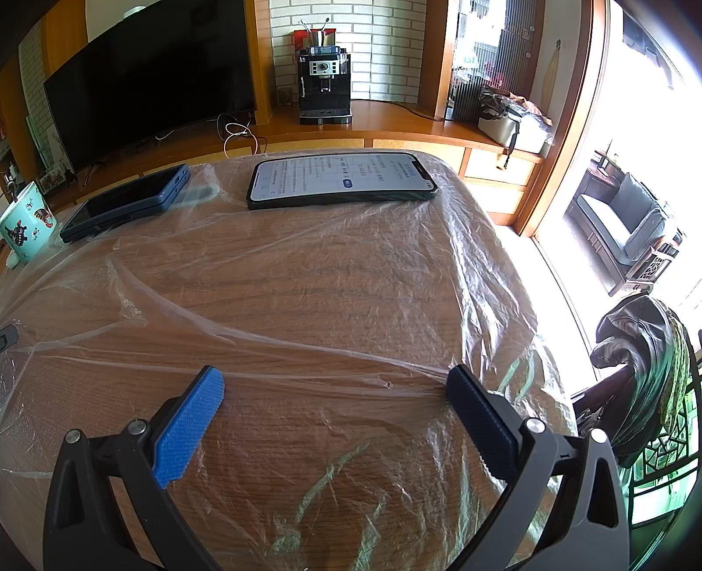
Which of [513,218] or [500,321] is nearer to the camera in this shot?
[500,321]

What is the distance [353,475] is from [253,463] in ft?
0.132

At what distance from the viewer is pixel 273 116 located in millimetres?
1064

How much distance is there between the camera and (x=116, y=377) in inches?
4.18

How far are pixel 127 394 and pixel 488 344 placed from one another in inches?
7.39

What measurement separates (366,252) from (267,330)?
0.071m

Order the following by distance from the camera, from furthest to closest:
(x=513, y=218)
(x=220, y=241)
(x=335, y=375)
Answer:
(x=513, y=218) → (x=220, y=241) → (x=335, y=375)

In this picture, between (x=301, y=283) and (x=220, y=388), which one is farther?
(x=301, y=283)

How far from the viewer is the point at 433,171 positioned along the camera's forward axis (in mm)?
213

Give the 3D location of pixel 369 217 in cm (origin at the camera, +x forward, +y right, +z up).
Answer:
(17.2, 2.1, 5.1)

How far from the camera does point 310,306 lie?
0.133m

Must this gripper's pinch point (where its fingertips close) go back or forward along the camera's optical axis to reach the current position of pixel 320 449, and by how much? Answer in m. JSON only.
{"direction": "back", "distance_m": 0.035}

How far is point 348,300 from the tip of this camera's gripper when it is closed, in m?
0.035

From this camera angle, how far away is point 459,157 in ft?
3.372

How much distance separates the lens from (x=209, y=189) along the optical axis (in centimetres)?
19.8

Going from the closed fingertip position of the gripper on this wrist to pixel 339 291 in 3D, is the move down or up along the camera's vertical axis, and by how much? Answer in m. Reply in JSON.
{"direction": "up", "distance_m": 0.038}

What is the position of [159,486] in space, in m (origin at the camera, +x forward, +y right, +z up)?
(0.042, -0.043, -0.046)

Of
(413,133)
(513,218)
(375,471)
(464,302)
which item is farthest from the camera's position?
(513,218)

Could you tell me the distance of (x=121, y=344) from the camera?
11.8cm

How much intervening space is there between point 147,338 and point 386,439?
131 millimetres

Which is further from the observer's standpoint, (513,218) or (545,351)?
(513,218)

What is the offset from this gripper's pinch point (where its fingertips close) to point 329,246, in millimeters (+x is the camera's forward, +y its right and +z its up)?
(27, -6, 65)

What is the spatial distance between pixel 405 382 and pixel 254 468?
73 mm

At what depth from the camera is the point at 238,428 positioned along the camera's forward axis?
0.098 meters

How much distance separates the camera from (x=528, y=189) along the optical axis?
112.4 cm

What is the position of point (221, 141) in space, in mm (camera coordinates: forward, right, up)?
(922, -484, 643)

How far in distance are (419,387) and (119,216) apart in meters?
0.262
